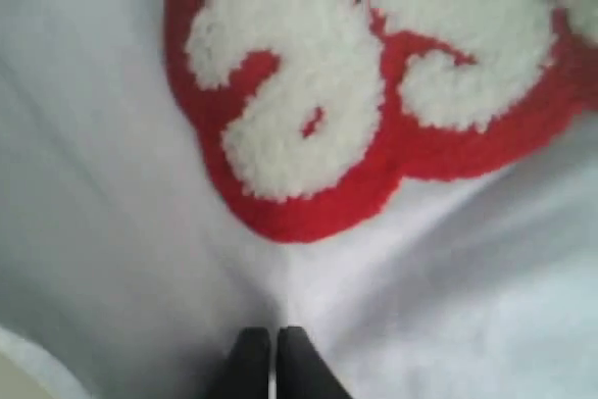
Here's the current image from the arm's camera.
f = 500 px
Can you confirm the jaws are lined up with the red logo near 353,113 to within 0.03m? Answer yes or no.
No

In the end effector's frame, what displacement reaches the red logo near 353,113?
The hand-frame displacement from the fingertips to the red logo near 353,113 is 0.016m right, 0.059m up and 0.006m forward.

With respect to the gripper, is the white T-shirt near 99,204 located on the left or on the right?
In this image, the white T-shirt near 99,204 sits on the gripper's left.

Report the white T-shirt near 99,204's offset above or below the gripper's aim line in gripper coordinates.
The TCP, moving up or down in the tool frame to center on the white T-shirt near 99,204, needs to go 0.039m up.

